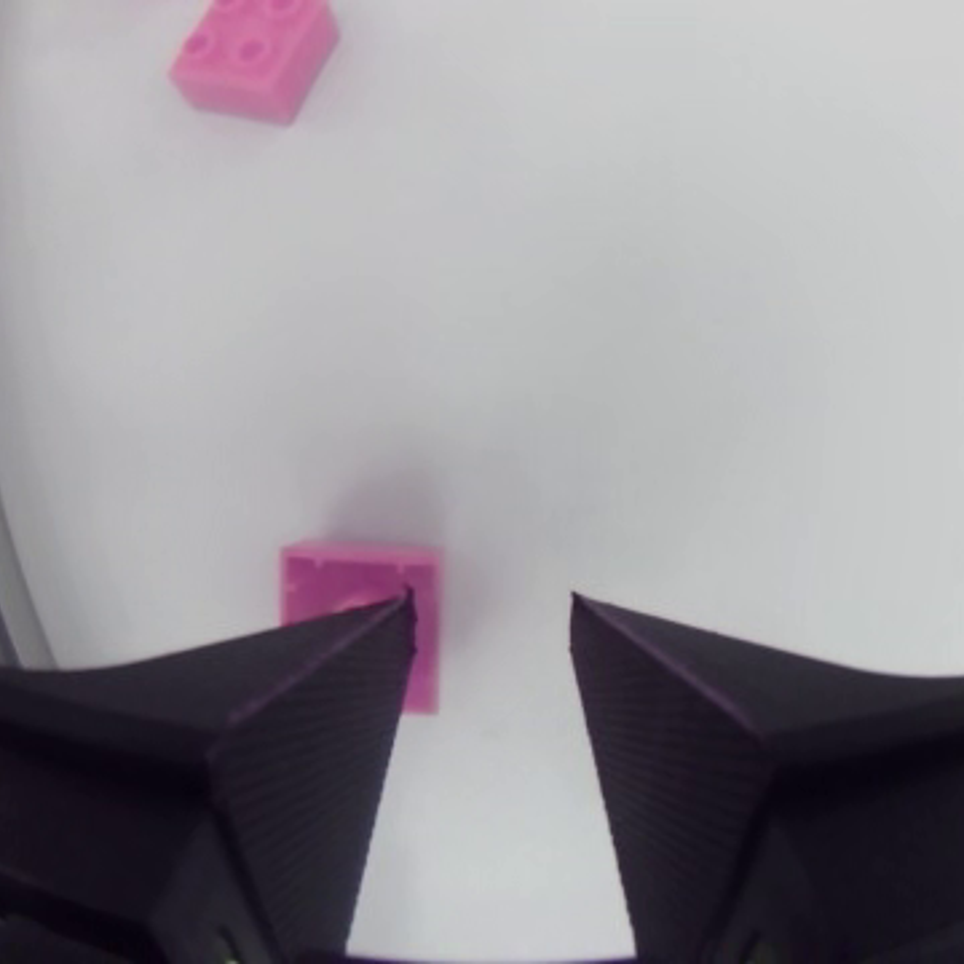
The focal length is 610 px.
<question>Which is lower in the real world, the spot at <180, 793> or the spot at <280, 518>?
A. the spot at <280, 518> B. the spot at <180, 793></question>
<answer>A. the spot at <280, 518></answer>
